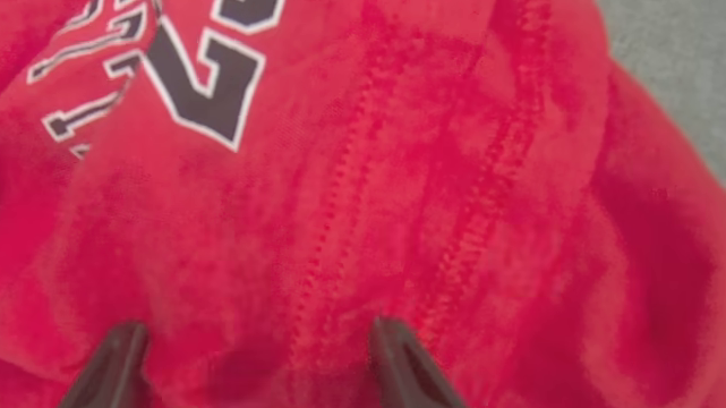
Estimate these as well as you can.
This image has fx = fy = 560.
**Question:** Guess how far point 94,404 is from the lens. I need it in centimetres.
**Answer:** About 7.5 centimetres.

**Question:** Guess how far point 96,10 is from the lens. I need it in centimetres.
**Answer:** About 11.9 centimetres.

**Question:** Guess how far point 423,400 is from the lens. I need it in centimetres.
**Answer:** About 8.3 centimetres.

**Question:** Guess how far point 672,98 is from the lens. I need it in centimetres.
**Answer:** About 17.7 centimetres.

**Question:** Guess how far point 401,377 is from the lens. I need it in centimetres.
**Answer:** About 8.7 centimetres.

**Question:** Guess how far point 404,345 is from the lens. I need it in centimetres.
**Answer:** About 9.3 centimetres.

**Question:** what depth is point 42,133 at
I need it in centimetres.
**Answer:** It's roughly 11.0 centimetres from the lens.

